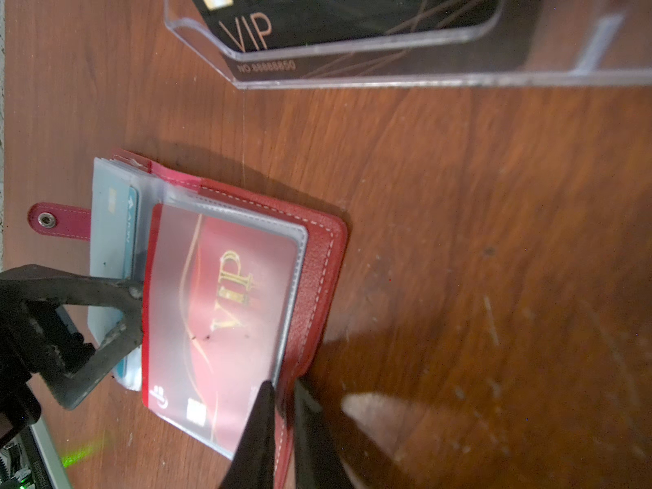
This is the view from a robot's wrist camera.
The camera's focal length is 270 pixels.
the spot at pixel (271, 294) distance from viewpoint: 8.9 centimetres
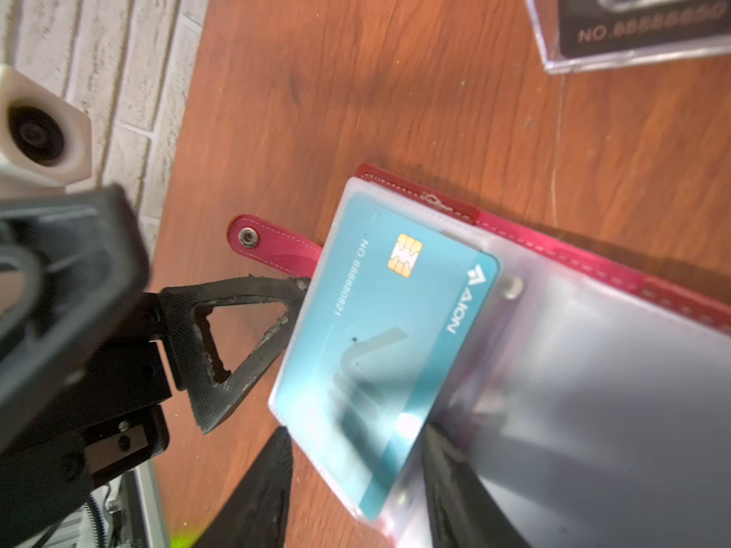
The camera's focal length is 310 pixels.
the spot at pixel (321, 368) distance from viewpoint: 11.5 centimetres
